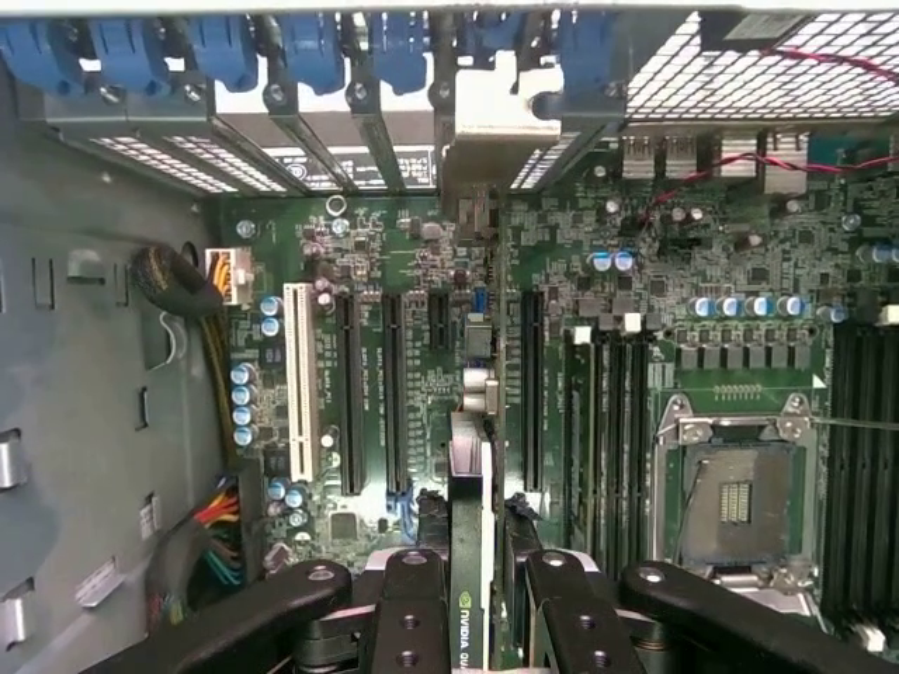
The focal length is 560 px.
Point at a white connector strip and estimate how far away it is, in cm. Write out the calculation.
Location: (298, 294)
Opposite edges: (297, 283), (305, 478)
Apparent size = √((305 − 297)² + (478 − 283)²) = 195 px
Actual size ≈ 8.4 cm
Distance from the camera = focal length × actual size / apparent size = 560 × 8.4 / 195 = 24.1 cm
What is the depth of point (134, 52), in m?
0.120
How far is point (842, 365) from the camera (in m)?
0.248
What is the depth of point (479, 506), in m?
0.130
